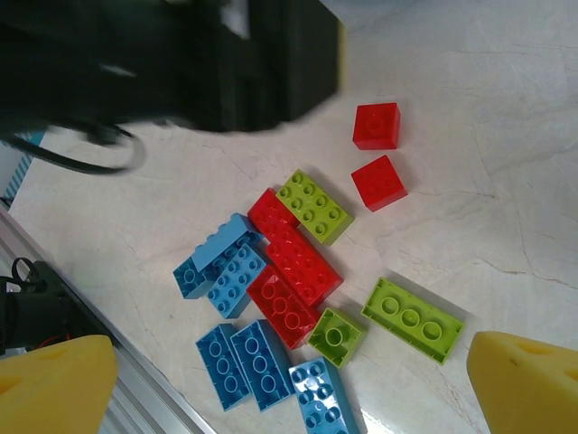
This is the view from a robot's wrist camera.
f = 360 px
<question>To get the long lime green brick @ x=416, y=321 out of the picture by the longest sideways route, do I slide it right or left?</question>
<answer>left</answer>
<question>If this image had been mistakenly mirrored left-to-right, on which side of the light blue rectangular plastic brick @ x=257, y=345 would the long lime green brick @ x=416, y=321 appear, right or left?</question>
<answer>left</answer>
